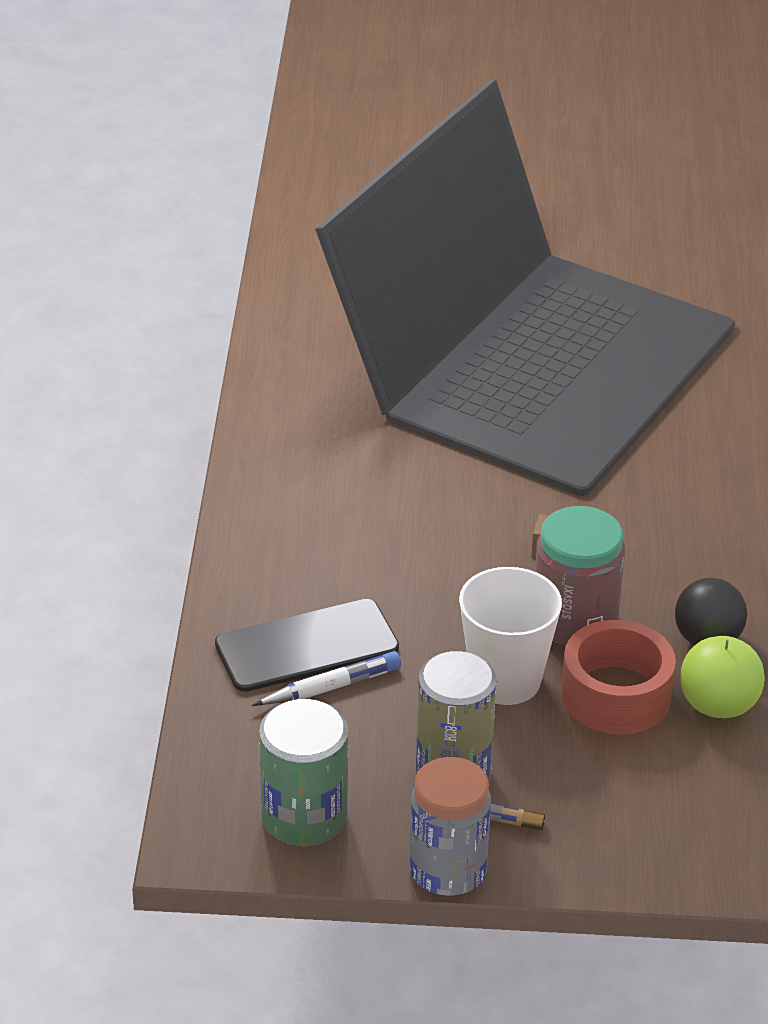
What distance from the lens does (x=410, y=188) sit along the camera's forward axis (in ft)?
8.54

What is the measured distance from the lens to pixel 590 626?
7.495 ft

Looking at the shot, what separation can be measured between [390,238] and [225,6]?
225.5cm

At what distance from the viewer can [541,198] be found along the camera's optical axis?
292.6cm

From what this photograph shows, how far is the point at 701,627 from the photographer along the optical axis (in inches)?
90.29

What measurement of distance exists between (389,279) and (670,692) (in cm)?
57.5

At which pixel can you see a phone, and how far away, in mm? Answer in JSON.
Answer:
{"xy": [305, 644], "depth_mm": 2319}

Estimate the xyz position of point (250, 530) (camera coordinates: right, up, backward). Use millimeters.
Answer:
(-131, -18, -2456)

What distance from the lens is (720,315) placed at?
272.8cm

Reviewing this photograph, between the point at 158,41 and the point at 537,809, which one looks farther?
the point at 158,41

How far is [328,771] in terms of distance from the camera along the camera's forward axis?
2.08 m

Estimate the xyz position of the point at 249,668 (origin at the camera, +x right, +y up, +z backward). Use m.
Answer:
(-0.123, -0.143, -2.293)

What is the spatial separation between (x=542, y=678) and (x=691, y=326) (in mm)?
574

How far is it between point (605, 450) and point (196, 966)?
837 mm

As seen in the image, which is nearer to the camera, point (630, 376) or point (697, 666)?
point (697, 666)

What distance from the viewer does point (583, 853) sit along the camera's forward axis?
7.004 feet

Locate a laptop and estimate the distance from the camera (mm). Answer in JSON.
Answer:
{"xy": [502, 312], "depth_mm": 2726}

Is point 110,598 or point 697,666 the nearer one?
point 697,666

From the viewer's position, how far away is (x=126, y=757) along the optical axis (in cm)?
319.1
